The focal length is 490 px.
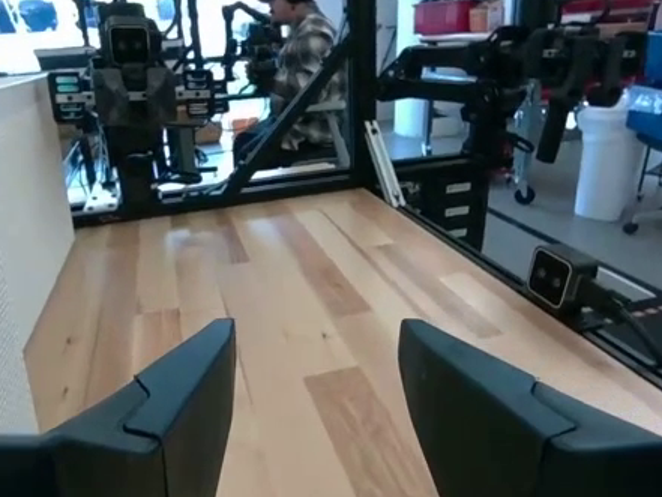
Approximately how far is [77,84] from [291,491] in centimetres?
58.8

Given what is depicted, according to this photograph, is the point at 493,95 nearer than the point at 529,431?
No

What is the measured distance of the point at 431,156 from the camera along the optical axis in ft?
2.821

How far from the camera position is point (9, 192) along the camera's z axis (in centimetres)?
40.5

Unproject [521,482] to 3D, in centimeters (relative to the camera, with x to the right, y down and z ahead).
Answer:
(2.5, 3.0, 6.5)

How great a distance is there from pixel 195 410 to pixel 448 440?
4.4cm

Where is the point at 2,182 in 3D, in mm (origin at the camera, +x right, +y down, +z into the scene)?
(-281, -57, 386)

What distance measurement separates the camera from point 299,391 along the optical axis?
0.326m

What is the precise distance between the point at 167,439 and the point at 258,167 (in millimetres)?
713

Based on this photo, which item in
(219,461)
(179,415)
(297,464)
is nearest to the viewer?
(179,415)

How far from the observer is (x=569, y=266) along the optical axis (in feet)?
1.401

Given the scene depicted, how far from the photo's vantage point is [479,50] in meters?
0.808

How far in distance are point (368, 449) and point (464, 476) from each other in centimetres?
21.8

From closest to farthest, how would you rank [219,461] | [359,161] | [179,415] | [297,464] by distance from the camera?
1. [179,415]
2. [219,461]
3. [297,464]
4. [359,161]

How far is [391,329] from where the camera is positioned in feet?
1.271

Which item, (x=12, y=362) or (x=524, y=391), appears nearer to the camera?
(x=524, y=391)

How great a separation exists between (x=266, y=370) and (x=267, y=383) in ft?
0.048

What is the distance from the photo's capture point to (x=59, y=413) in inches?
12.00

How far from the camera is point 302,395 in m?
0.321

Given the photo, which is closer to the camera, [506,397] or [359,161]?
[506,397]

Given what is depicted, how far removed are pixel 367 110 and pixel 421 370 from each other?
734 mm

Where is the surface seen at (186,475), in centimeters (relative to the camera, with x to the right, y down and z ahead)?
(-2.0, 3.2, 6.6)

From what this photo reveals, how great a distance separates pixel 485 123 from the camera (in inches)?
33.73
